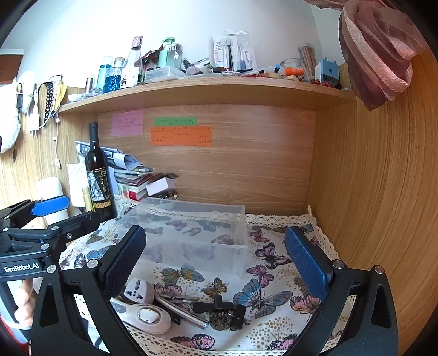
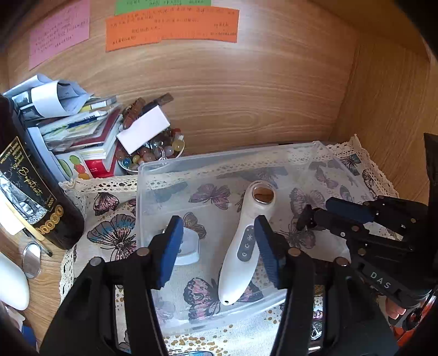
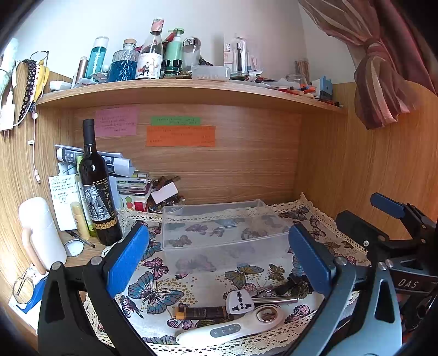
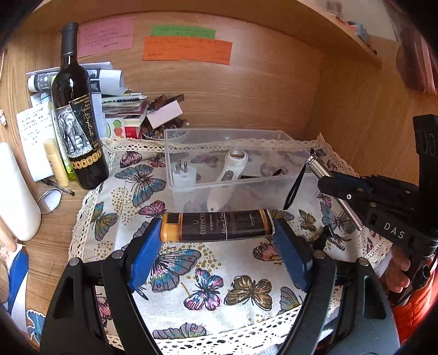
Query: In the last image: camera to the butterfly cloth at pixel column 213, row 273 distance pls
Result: Approximately 168 millimeters.
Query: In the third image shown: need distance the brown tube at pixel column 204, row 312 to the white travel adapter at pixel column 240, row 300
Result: Approximately 59 millimeters.
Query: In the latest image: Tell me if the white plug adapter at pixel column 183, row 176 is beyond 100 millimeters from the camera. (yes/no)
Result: Yes.
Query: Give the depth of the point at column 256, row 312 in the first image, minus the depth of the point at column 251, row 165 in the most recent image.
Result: -161 millimeters.
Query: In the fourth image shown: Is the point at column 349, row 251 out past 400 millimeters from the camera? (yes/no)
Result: No.
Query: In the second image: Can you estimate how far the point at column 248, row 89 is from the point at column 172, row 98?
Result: Approximately 138 millimeters.
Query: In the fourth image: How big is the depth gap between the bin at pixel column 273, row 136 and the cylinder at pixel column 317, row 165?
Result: Approximately 202 millimeters.
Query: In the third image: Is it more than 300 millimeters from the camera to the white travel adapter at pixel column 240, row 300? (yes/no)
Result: No.
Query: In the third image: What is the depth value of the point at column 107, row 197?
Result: Approximately 306 millimeters.
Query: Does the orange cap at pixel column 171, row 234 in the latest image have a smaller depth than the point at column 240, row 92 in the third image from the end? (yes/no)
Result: Yes.
